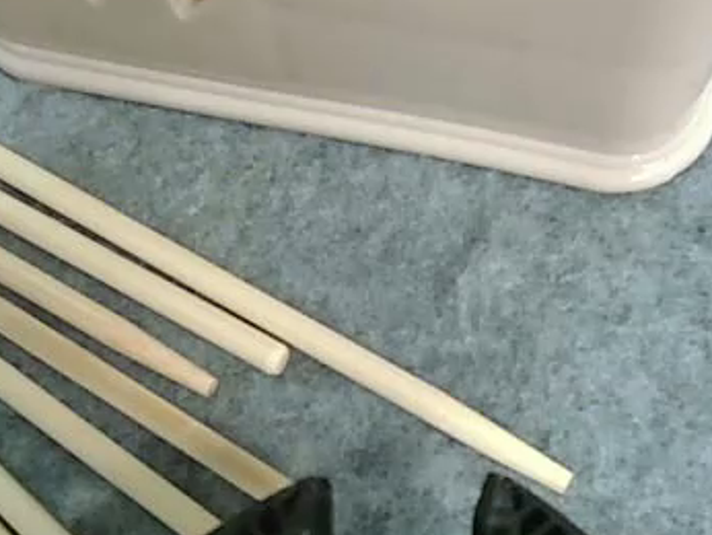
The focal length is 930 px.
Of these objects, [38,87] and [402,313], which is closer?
[402,313]

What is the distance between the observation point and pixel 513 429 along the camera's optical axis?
0.492 feet

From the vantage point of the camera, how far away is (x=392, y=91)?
0.157m

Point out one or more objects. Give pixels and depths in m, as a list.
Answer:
- loose chopsticks (21, 280): 0.167 m

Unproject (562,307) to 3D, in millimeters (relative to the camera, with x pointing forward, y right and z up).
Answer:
(156, 35, -7)

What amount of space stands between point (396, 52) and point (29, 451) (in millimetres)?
90

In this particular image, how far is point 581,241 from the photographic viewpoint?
0.160 m

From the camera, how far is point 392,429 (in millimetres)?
152

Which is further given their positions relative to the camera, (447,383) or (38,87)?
(38,87)

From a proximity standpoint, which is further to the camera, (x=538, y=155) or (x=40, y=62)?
(x=40, y=62)

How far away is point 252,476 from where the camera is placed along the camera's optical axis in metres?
0.150

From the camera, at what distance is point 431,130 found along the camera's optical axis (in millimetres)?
164

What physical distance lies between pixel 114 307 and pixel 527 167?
3.03 inches

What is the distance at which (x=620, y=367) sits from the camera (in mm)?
151

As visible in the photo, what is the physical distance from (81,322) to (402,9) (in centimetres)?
7.7

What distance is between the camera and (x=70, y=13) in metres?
0.164

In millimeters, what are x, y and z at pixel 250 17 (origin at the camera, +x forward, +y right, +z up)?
(148, -16, 39)

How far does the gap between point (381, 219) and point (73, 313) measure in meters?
0.056
